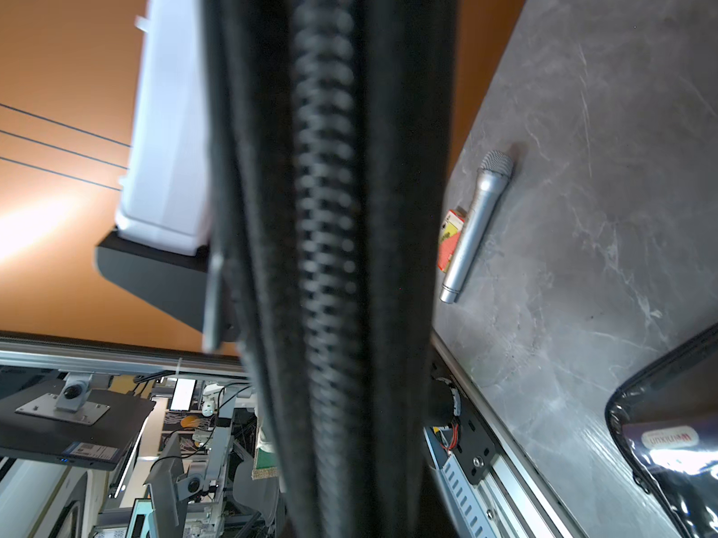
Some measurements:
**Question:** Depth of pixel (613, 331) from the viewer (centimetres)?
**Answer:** 29.3 cm.

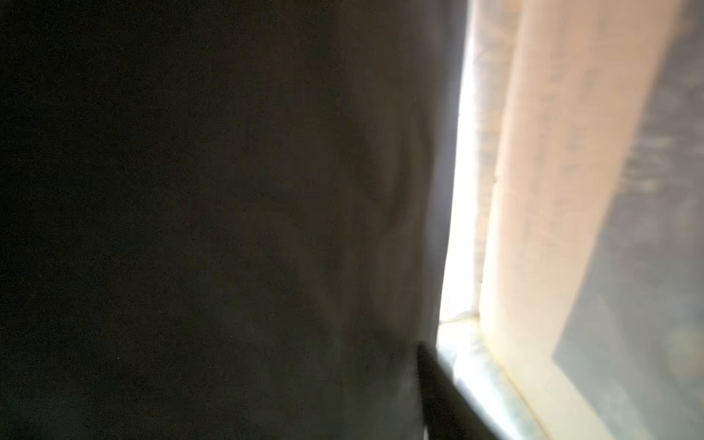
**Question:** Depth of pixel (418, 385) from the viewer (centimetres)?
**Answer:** 9.5 cm.

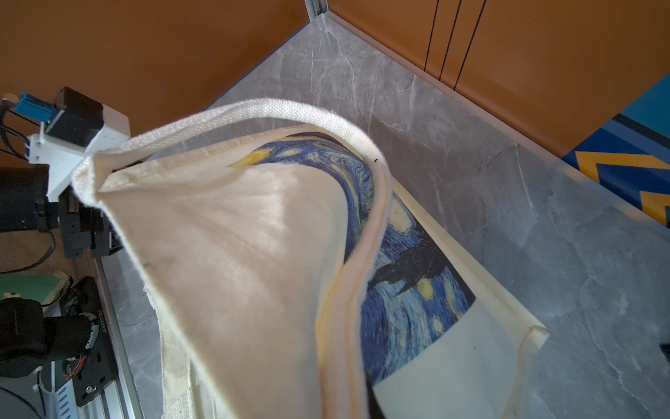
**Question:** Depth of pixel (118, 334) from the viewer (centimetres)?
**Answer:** 42.0 cm.

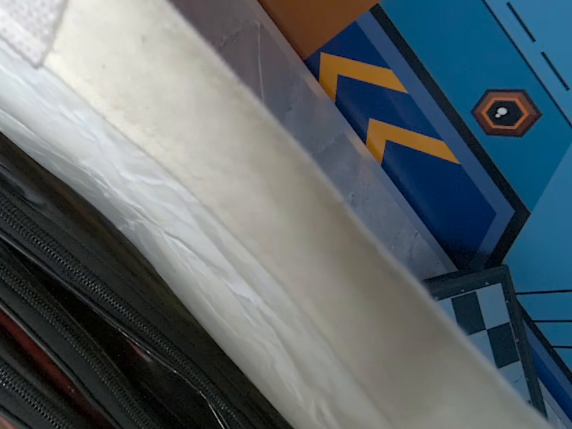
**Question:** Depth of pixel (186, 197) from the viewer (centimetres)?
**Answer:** 9.8 cm.

